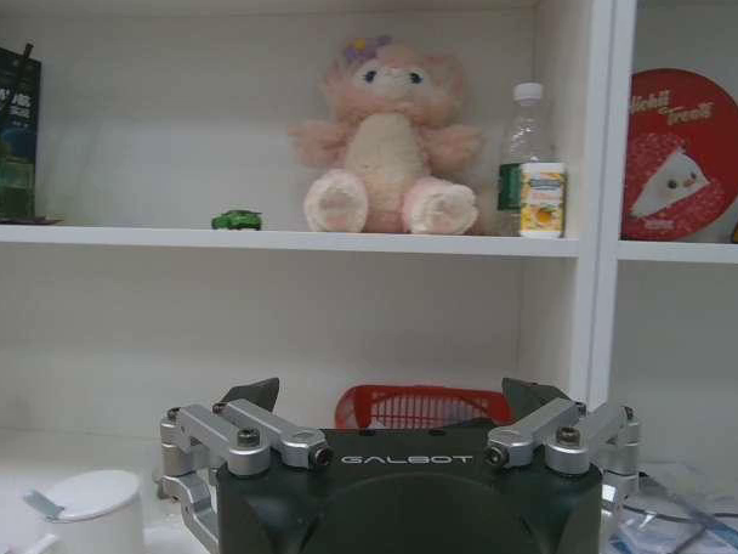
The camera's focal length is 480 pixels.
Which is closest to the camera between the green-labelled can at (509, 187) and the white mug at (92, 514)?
The white mug

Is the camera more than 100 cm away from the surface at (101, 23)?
No

